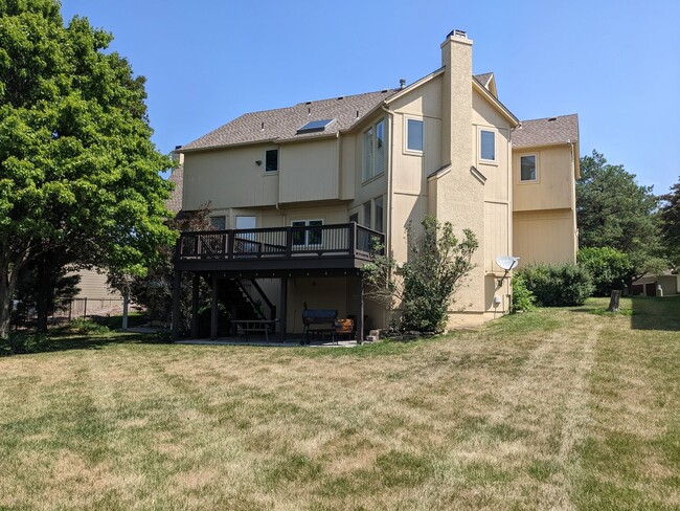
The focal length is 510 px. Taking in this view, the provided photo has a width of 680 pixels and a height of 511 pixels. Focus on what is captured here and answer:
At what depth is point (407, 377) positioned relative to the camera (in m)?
8.88

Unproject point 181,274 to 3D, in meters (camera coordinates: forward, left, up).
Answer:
(16.81, 5.27, -0.64)

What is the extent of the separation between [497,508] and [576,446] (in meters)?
1.76

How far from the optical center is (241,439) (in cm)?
563

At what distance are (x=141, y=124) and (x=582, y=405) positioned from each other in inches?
551

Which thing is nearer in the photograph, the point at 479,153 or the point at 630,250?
the point at 479,153

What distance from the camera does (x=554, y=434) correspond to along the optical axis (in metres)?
5.58

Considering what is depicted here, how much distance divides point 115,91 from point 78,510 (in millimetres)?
13775

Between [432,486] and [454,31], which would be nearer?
[432,486]

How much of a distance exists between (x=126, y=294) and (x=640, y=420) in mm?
18003

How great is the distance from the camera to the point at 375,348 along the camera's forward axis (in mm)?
12758

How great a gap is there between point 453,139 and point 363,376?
979 cm

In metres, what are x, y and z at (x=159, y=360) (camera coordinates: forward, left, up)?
(11.74, 4.19, -2.44)

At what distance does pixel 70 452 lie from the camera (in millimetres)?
5254

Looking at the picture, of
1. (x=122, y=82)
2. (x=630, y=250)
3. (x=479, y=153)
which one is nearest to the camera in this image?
(x=479, y=153)

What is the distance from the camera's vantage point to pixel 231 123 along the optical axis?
22891 millimetres

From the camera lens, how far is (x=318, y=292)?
1812 cm

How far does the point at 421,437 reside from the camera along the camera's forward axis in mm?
5625

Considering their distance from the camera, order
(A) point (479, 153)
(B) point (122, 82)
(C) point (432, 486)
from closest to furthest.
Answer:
(C) point (432, 486) < (A) point (479, 153) < (B) point (122, 82)

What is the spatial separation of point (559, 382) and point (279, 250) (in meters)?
10.4

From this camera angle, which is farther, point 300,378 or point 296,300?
point 296,300

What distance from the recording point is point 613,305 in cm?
1546

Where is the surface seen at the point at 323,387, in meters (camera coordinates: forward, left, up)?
(8.29, 0.27, -2.17)
